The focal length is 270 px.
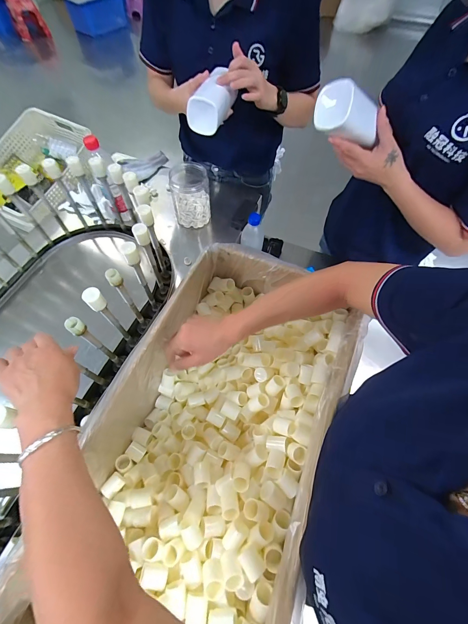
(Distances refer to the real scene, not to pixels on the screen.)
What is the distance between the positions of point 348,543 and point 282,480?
9.74 inches

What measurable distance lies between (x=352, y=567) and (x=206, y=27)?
0.888 metres

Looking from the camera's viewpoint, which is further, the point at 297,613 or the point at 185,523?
the point at 185,523

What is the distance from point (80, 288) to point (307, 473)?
2.673ft

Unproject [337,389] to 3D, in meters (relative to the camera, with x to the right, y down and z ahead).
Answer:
(0.155, 0.116, 0.411)

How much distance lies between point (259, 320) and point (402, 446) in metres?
0.269

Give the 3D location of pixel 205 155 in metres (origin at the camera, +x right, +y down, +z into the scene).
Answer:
(-0.085, -0.467, 0.819)

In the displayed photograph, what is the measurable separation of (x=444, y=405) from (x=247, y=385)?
386 mm

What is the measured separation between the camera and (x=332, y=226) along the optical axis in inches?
29.94

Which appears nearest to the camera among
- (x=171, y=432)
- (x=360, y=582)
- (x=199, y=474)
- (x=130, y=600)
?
(x=360, y=582)

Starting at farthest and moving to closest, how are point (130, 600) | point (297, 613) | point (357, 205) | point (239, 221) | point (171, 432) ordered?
1. point (239, 221)
2. point (357, 205)
3. point (171, 432)
4. point (297, 613)
5. point (130, 600)

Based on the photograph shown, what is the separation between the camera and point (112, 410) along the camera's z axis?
1.332ft

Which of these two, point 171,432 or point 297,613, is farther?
point 171,432

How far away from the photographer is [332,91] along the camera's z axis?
40.7cm

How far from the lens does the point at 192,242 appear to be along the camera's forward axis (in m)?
0.778

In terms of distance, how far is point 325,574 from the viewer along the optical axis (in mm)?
193

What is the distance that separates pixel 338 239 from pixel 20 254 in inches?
32.22

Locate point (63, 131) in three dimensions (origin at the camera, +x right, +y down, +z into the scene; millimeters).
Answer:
(-560, -592, 902)

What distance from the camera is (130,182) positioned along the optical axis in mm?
560

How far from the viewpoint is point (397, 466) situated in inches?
8.02

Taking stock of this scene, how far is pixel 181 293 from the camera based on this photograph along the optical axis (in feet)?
1.647

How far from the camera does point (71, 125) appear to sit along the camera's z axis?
86.4 centimetres

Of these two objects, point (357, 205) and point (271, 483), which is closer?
point (271, 483)
